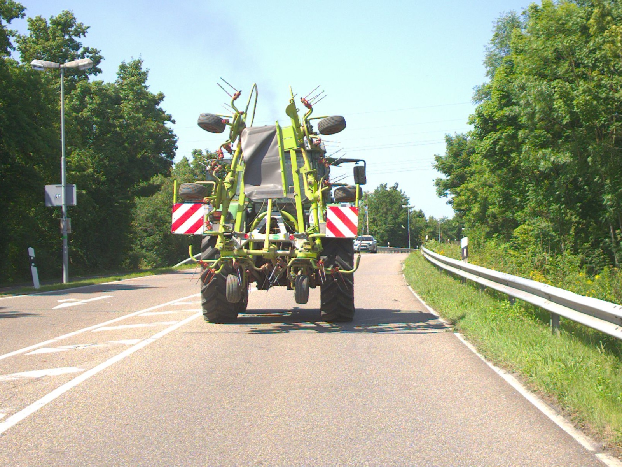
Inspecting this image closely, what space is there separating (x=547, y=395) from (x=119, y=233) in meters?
50.6

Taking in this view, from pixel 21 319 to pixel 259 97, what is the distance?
17.7 feet

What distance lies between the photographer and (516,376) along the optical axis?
12.9 meters

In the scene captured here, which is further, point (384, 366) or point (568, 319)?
point (568, 319)

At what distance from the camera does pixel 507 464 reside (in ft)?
27.0

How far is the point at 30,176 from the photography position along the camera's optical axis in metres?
46.9

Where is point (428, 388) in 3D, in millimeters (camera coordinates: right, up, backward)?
(1065, -1390, -12001)

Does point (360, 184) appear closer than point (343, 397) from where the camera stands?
No

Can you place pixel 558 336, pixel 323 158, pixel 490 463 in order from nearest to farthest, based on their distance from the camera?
pixel 490 463, pixel 558 336, pixel 323 158

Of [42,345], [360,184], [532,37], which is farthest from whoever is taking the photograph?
[532,37]

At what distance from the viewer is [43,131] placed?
43.3 metres

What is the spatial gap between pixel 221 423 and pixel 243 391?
187 cm

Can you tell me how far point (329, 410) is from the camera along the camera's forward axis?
34.9ft

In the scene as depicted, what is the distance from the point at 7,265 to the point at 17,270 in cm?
77

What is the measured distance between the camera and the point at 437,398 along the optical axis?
11357 millimetres

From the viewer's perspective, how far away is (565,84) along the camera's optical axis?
125 ft

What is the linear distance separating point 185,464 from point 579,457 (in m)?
2.49

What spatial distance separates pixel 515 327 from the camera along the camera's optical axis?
1677 cm

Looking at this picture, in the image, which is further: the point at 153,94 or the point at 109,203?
the point at 153,94

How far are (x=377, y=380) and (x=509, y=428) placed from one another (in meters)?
3.11

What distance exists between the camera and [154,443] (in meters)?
9.11

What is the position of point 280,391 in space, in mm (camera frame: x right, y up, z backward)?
(-272, -1389, -11798)

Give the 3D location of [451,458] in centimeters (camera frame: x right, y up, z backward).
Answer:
(88, -140, -836)
